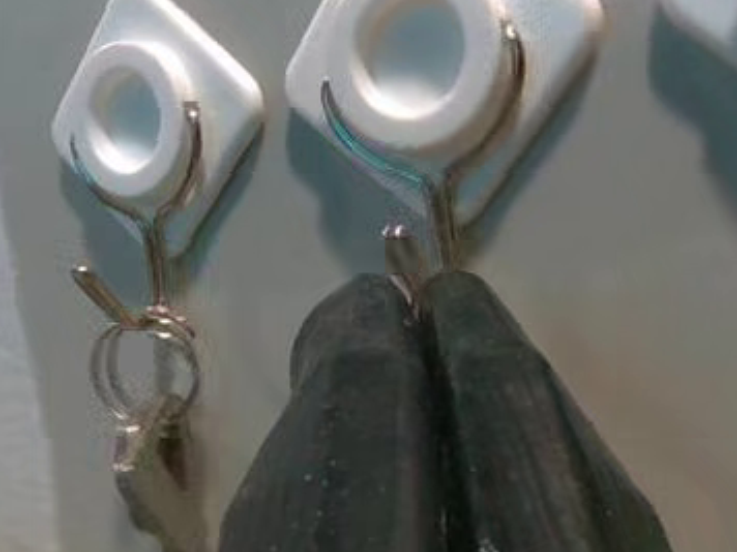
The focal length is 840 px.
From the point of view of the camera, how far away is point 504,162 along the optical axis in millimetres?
118

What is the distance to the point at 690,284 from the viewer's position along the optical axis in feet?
0.35

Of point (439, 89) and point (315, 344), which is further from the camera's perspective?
point (439, 89)

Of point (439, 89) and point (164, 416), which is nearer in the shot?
point (439, 89)

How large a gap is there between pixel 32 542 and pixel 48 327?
2.19 inches

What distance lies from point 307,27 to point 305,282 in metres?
0.04

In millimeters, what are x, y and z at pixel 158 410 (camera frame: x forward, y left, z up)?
(153, 38, -24)

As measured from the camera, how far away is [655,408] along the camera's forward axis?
0.371 feet

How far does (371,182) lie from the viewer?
13.1 centimetres

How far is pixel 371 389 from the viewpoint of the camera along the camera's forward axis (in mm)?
72

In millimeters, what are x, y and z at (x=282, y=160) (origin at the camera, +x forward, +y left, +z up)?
(140, 14, 19)

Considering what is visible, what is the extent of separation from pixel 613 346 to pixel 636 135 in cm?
2.8

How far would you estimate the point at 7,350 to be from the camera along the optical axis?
0.631 feet

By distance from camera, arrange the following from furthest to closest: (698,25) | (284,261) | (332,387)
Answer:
(284,261) > (698,25) > (332,387)

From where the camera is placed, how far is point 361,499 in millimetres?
62

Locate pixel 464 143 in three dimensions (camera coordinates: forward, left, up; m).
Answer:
(0.119, -0.013, 0.019)

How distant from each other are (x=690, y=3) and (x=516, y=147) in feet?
0.09

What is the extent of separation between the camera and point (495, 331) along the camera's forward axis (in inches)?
3.37

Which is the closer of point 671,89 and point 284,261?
point 671,89

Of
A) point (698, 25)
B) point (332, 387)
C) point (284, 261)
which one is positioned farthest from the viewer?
point (284, 261)

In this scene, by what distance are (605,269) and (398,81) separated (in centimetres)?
4.0

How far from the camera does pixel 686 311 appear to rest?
4.30 inches

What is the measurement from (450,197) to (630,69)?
0.03 m
